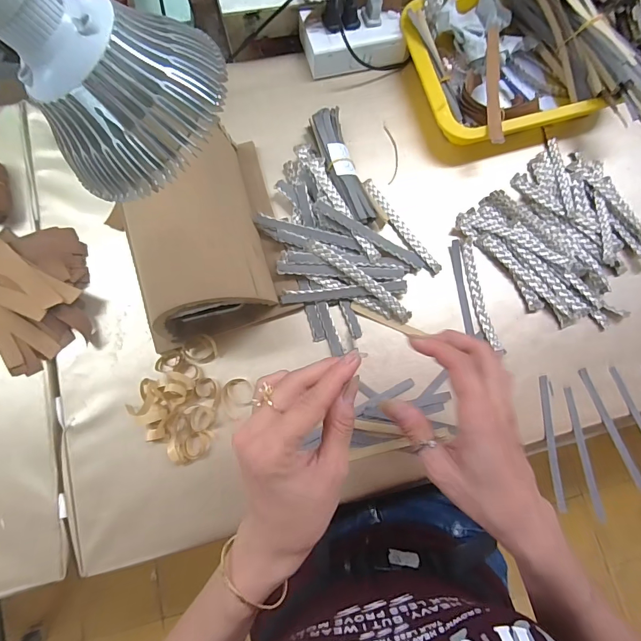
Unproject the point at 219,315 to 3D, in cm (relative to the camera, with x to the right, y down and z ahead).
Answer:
(-10.5, -0.7, 40.0)

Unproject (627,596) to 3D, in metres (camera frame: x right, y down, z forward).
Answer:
(0.848, 0.758, 1.030)

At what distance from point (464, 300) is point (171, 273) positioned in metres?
0.31

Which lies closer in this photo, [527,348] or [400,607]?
[400,607]

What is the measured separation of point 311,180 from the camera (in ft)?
1.38

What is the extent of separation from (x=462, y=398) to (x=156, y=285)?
276mm

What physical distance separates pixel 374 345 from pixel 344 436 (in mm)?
189

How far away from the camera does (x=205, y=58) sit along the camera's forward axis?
0.16 m

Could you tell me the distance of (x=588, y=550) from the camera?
1.03 meters

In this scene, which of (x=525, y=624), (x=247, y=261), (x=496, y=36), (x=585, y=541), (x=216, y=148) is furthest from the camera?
(x=585, y=541)

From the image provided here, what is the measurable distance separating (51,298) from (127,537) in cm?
24.5

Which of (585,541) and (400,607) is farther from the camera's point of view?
(585,541)

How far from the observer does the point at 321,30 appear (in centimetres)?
43.1

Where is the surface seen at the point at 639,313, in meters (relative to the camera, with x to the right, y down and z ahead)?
(0.359, -0.009, 0.406)

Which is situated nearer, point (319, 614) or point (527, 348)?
point (319, 614)

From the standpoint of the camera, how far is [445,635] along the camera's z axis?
0.755 feet

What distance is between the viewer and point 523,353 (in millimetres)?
405

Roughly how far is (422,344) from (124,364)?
1.023 ft

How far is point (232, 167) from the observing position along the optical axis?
40.6cm

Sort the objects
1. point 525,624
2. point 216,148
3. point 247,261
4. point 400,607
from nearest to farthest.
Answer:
point 525,624 → point 400,607 → point 247,261 → point 216,148

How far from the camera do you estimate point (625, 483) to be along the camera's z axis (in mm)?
1058

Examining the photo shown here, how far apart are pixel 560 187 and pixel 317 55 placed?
32.6 centimetres

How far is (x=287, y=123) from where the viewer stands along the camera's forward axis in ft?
1.46
